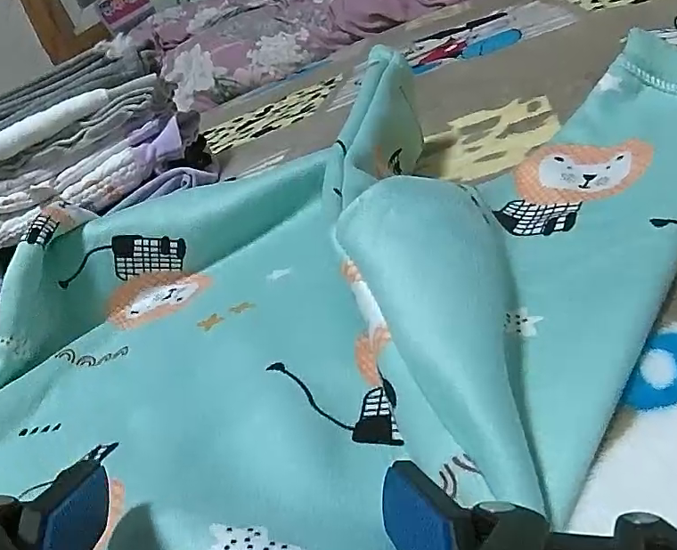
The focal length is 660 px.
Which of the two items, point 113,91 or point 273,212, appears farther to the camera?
point 113,91

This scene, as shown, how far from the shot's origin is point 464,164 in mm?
371

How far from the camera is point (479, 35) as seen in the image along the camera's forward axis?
78.9 cm

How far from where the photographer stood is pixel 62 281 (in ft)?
1.095

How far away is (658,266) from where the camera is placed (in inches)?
7.29

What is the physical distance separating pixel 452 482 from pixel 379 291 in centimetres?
6.3

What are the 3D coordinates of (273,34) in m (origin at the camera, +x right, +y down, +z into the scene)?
(-0.139, -0.558, 1.462)

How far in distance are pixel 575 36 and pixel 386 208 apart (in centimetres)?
45.8

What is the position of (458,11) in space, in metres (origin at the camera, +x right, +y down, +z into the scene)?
(0.238, -0.499, 1.181)

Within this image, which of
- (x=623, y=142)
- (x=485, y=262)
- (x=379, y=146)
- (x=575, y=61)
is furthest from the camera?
(x=575, y=61)

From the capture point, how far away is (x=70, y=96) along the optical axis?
584 mm

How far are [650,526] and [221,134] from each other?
923 millimetres

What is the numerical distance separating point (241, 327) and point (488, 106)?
28.8 cm

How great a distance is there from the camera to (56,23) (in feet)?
6.180

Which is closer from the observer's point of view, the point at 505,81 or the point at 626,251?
the point at 626,251

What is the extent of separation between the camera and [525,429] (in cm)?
15.4

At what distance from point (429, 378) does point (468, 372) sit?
0.010 m

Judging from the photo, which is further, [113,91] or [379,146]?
[113,91]

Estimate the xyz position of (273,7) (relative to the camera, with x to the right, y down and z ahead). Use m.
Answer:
(-0.142, -0.656, 1.530)

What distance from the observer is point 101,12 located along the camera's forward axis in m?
1.797

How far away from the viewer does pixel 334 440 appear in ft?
0.556

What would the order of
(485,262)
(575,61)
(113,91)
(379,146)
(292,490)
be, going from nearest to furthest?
(292,490) → (485,262) → (379,146) → (575,61) → (113,91)

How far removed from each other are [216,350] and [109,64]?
452mm
